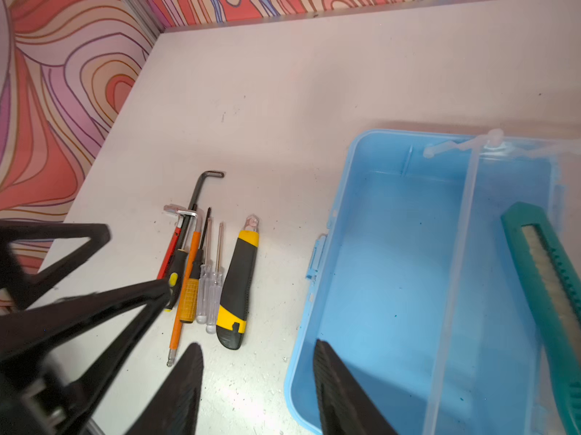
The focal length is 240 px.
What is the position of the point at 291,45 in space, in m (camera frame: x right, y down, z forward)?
(-0.002, -0.290, 0.444)

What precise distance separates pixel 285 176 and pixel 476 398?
294mm

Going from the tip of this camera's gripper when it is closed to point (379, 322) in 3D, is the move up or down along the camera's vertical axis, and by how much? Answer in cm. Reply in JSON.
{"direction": "down", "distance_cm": 5.5}

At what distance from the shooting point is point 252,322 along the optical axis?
0.31 m

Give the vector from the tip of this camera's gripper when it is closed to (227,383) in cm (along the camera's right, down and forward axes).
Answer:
(-6.4, 14.3, 20.1)

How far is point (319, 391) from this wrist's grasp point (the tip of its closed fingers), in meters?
0.03

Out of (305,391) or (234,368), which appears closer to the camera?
(305,391)

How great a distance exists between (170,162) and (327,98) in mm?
296

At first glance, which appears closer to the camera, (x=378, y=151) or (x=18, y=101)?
(x=378, y=151)

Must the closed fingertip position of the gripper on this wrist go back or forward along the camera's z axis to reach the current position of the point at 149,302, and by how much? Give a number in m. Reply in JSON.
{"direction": "forward", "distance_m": 0.035}

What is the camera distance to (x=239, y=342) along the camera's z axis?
0.29 meters

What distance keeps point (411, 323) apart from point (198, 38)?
64.6 centimetres

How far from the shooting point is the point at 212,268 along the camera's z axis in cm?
34.5

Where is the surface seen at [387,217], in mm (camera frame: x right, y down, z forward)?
(111, 1, 309)

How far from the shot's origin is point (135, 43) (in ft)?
1.92

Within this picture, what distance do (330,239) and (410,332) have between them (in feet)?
0.41

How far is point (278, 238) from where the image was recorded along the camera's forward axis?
33.6 centimetres

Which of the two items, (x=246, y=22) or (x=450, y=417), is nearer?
(x=450, y=417)

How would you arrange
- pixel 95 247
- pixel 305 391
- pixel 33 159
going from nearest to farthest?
pixel 95 247 < pixel 305 391 < pixel 33 159

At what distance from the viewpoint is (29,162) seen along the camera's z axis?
0.44m

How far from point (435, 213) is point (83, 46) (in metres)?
0.74

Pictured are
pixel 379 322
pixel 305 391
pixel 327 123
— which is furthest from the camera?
pixel 327 123

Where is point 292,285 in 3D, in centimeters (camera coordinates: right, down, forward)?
(0.0, 8.1, 31.3)

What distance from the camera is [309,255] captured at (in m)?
0.32

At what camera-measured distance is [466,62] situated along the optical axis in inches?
13.79

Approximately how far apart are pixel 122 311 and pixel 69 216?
1.754 feet

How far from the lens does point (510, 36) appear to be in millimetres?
346
